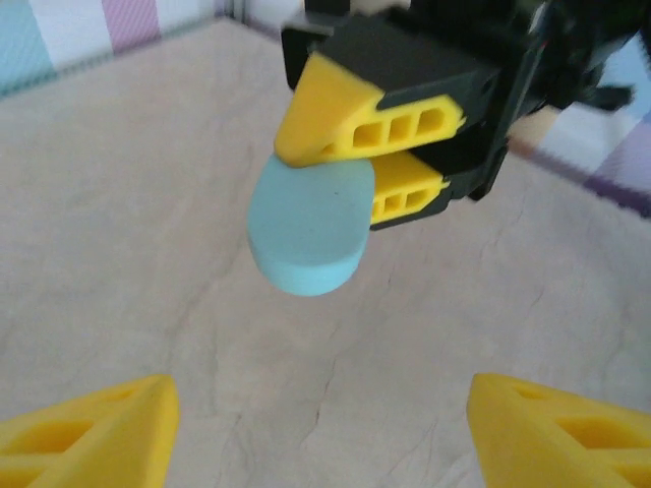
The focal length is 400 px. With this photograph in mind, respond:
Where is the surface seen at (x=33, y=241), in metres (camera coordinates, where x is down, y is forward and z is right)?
(-0.003, 0.328, -0.238)

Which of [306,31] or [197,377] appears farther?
[197,377]

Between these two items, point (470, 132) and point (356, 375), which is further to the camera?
point (356, 375)

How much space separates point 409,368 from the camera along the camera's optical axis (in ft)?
1.03

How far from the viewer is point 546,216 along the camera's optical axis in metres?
0.47

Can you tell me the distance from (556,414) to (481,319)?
1.020 feet

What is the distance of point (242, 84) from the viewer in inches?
21.16

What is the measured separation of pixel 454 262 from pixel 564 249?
5.69 inches

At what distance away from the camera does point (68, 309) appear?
0.30 m

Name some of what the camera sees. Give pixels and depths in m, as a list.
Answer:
- case [310, 229]: 0.123 m

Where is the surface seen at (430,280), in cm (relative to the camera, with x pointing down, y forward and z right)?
(3.3, 37.7, 10.5)

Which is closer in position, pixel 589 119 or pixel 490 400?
pixel 490 400

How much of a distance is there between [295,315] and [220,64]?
410mm

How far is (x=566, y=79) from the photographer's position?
17.5 cm

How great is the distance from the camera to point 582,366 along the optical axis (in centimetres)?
34.5

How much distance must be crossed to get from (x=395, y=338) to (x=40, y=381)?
10.13 inches

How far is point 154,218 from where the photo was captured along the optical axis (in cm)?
36.6

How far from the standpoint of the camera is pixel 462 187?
0.18m
